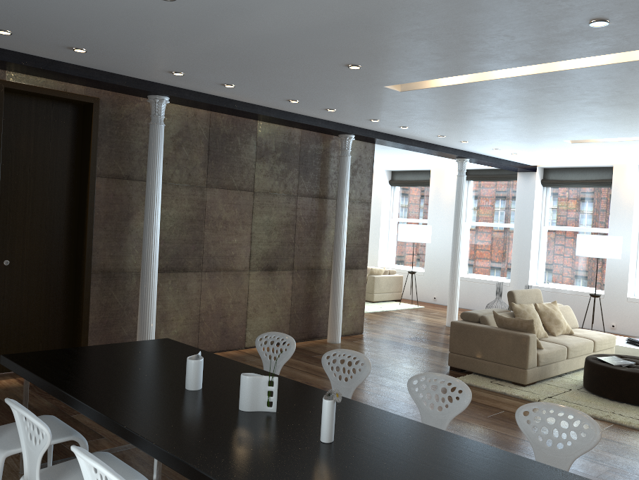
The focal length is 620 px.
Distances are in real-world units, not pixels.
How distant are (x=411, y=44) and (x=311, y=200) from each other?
4.27 meters

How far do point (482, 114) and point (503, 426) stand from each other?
3447 mm

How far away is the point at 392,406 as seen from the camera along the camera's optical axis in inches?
230

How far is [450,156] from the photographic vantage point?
10441mm

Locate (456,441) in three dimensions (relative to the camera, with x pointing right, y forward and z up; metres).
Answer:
(0.62, 2.84, -0.91)

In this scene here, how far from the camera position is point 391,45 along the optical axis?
180 inches

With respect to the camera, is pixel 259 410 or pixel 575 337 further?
pixel 575 337

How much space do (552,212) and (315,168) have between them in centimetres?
601

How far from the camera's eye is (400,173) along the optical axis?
14985mm

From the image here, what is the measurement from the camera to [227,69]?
560 centimetres

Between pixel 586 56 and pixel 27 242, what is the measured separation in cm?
529

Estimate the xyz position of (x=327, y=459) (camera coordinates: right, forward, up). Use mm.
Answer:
(31, 2525, -884)

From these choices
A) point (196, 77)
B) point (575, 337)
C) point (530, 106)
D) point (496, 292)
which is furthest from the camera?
point (496, 292)

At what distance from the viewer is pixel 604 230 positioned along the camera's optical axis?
11666 millimetres

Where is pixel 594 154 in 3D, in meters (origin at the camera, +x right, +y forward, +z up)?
(4.37, 9.98, 1.35)

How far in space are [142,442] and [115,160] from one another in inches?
177

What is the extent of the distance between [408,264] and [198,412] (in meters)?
12.1

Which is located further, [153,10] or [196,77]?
[196,77]

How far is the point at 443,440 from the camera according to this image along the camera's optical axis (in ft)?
9.33

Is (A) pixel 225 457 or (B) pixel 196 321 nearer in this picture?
(A) pixel 225 457

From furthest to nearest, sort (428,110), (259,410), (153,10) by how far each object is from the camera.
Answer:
(428,110) > (153,10) > (259,410)

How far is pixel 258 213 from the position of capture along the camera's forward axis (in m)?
7.95

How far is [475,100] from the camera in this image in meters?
6.34
